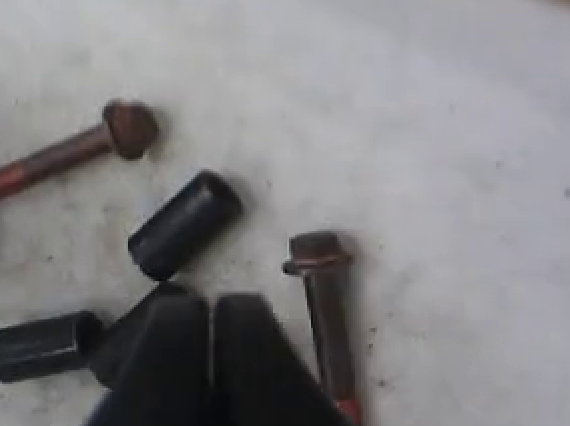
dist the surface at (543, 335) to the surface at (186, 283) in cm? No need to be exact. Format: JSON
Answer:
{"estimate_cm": 11}
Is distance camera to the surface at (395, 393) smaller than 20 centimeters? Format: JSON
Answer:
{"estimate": false}
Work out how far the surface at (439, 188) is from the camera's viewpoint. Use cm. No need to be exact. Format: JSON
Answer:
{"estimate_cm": 28}
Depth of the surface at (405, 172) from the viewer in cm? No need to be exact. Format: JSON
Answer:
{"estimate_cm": 29}
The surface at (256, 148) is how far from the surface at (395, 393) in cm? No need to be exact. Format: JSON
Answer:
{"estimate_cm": 8}
